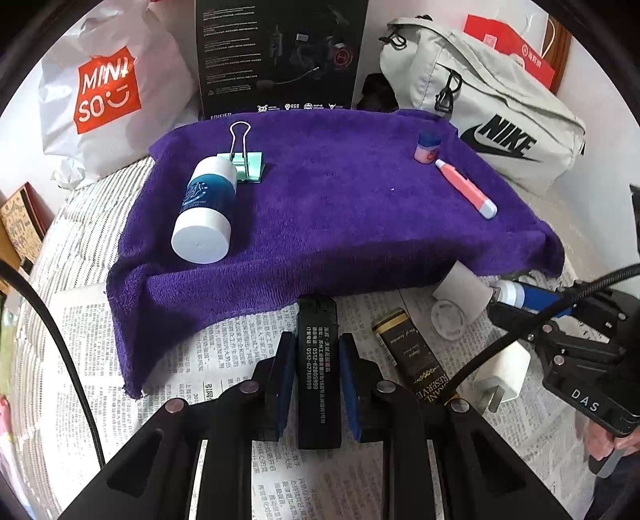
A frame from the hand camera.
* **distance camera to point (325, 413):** 10.0 centimeters
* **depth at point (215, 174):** 14.4 centimeters
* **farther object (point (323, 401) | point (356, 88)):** point (356, 88)
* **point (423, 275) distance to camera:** 14.0 centimeters
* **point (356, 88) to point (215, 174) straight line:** 36.2 centimeters
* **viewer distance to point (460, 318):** 12.2 centimeters
